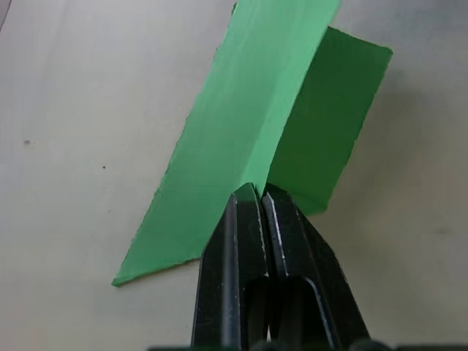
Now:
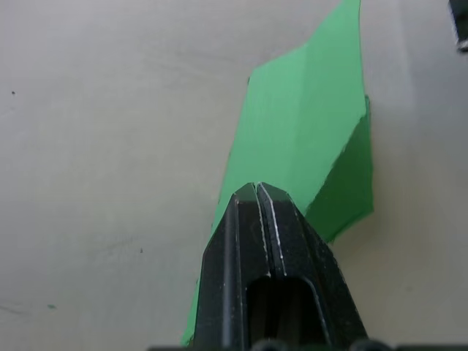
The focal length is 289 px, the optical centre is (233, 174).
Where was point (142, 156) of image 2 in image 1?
hidden
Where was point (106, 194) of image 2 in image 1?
hidden
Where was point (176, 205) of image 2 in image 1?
hidden
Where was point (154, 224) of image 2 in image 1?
hidden
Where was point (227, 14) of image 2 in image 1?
out of view
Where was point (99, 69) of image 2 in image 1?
[158, 113]
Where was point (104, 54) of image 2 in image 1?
[156, 93]
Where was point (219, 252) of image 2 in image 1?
on the gripper
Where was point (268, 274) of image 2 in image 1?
on the gripper
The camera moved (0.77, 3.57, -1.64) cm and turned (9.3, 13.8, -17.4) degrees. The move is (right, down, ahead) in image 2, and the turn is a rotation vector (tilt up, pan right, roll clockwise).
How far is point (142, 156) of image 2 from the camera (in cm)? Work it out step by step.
Same point in image 1: hidden, so can't triangulate
Depth ≈ 13.9 cm
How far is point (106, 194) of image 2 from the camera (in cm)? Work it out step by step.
Same point in image 1: hidden, so can't triangulate
Depth ≈ 12.7 cm
